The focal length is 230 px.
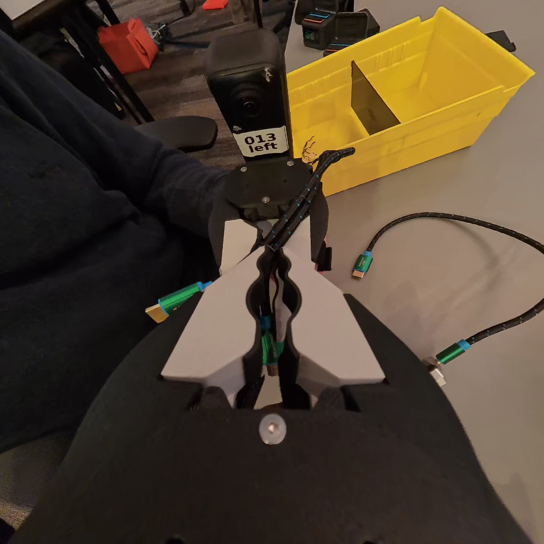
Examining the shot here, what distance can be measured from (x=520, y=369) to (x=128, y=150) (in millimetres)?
555

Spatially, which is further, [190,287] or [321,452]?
[190,287]

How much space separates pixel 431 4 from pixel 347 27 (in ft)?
0.827

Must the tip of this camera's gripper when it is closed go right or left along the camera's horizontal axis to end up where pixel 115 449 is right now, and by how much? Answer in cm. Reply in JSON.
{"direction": "left", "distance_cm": 3.4}

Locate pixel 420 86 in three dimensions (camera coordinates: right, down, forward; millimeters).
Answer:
(286, -358, 440)

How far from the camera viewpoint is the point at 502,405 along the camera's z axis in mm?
246

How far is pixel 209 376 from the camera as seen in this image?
2.50 inches

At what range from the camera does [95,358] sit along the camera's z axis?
245 millimetres

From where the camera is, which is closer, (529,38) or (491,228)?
(491,228)

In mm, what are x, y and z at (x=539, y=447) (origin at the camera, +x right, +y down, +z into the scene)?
(267, 175, 228)

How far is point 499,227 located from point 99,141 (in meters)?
0.514

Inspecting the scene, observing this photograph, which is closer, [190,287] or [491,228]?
[190,287]

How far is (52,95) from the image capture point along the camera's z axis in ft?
0.776

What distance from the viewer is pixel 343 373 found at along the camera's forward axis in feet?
0.214

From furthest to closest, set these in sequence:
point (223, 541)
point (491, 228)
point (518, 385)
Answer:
point (491, 228), point (518, 385), point (223, 541)

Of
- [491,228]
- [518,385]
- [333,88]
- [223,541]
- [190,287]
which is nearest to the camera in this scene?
[223,541]

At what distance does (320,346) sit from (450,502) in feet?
0.131

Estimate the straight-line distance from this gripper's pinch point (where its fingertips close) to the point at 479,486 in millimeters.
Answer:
128

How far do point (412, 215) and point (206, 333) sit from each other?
373 mm

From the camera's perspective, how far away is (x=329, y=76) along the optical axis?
0.407 meters

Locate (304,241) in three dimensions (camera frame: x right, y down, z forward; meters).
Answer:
(0.022, -0.021, 0.159)

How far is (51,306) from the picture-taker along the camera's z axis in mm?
213

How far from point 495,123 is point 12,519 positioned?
2.887ft

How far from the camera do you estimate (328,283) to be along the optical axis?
101mm

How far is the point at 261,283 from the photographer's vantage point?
10.5 cm

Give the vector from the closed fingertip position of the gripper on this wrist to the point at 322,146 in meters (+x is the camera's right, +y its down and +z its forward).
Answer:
(0.099, -0.233, 0.298)

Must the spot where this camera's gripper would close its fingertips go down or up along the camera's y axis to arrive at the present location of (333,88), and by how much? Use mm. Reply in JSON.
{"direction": "up", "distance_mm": 327}
